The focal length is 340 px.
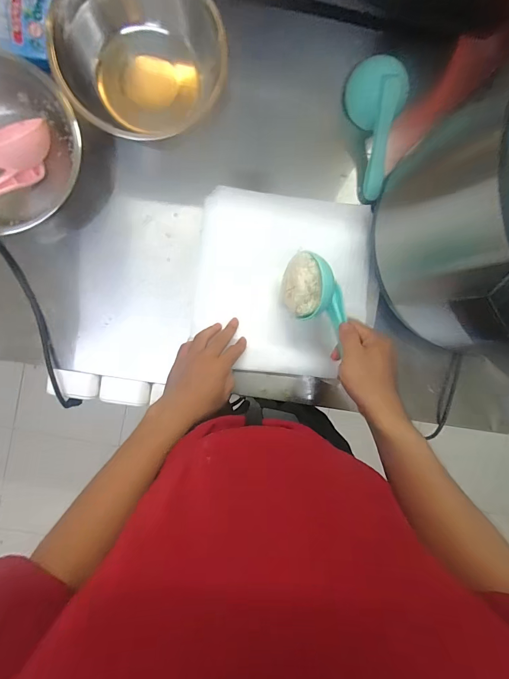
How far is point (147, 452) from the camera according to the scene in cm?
40.9

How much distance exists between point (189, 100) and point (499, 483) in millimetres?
1862

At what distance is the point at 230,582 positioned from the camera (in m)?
0.243

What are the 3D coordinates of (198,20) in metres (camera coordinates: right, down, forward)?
(-0.077, -0.444, 0.474)

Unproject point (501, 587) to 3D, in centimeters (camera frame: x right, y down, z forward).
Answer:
(22.9, 23.0, 31.5)

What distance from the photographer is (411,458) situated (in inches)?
14.84

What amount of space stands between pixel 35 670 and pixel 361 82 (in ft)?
2.328

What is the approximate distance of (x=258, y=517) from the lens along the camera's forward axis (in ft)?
0.891

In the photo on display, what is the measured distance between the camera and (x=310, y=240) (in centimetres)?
58.0

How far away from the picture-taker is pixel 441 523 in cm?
35.9

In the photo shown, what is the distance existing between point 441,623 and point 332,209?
52.8cm

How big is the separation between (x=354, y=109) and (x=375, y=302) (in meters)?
0.304

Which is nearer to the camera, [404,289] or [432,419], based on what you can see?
[404,289]

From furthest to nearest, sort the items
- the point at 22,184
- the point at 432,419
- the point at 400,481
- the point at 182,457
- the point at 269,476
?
1. the point at 432,419
2. the point at 22,184
3. the point at 400,481
4. the point at 182,457
5. the point at 269,476

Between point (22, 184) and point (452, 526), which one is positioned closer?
point (452, 526)

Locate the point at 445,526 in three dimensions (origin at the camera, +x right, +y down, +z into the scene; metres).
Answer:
(0.200, 0.195, 0.356)

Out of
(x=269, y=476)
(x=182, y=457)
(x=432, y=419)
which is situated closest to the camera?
(x=269, y=476)

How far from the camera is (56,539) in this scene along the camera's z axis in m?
0.341

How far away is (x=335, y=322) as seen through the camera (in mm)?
490

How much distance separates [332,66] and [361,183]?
0.211 m

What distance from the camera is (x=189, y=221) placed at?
550 mm

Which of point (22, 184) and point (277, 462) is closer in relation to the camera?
point (277, 462)

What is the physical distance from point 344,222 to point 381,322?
0.180 m
